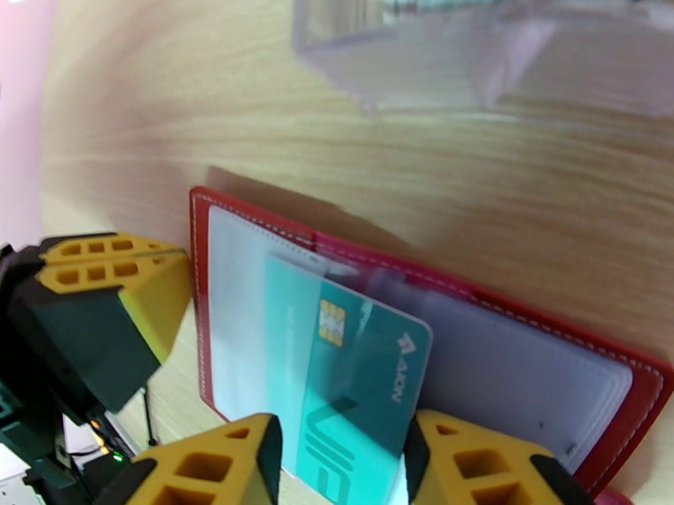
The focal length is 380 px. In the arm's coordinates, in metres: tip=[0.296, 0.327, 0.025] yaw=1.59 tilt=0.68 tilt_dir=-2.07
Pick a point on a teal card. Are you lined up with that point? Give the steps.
Teal card: at (353, 391)
Going straight down, the gripper lands at: (354, 421)
Offset right in the image ~ 0.000 m
Offset up in the image ~ 0.010 m
Image right, in the arm's axes = (cos(yaw), sin(yaw)) = (cos(1.59), sin(1.59)) = (-0.019, 1.000)
Image up, in the arm's axes = (-sin(yaw), cos(yaw)) = (-1.000, -0.019)
Move = offset right * image right + offset up * image up = 0.000 * (-0.019, 1.000) + 0.010 * (-1.000, -0.019) = (-0.010, 0.000) m
New position = tip + move = (0.296, 0.327) + (-0.010, 0.000) = (0.286, 0.327) m
Length of the move = sqrt((-0.010)**2 + 0.000**2) = 0.010 m
Lined up (within 0.02 m)? 0.010 < 0.02, so yes
